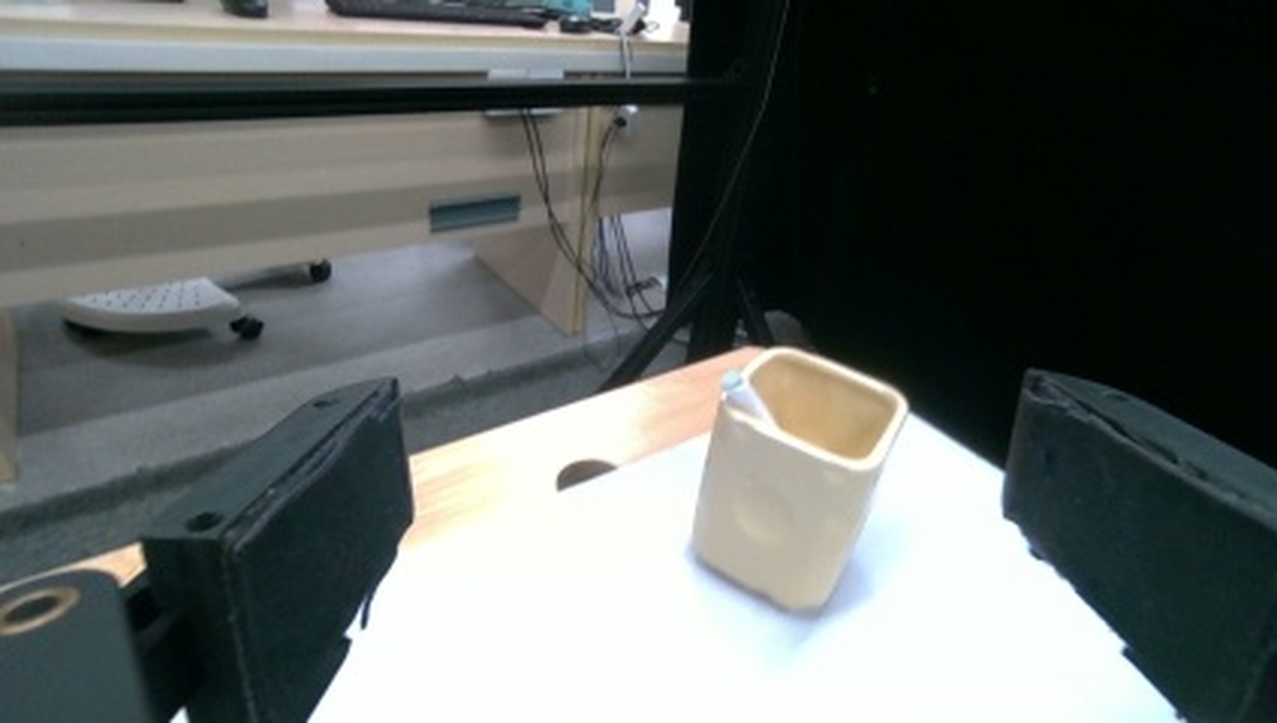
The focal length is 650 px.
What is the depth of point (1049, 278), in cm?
106.3
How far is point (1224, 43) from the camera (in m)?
0.816
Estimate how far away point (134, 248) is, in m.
1.105
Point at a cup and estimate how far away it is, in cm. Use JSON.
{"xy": [790, 474], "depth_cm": 30.3}
